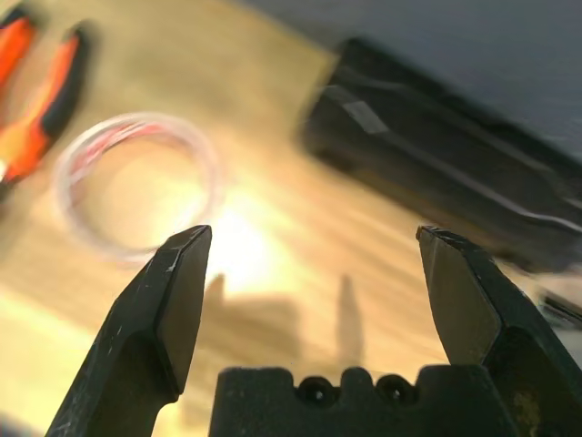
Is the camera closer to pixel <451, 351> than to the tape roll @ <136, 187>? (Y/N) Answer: Y
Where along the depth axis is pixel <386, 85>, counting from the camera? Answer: roughly 22.5cm
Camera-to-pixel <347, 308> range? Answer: roughly 22.3cm
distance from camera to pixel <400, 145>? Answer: roughly 21.7cm
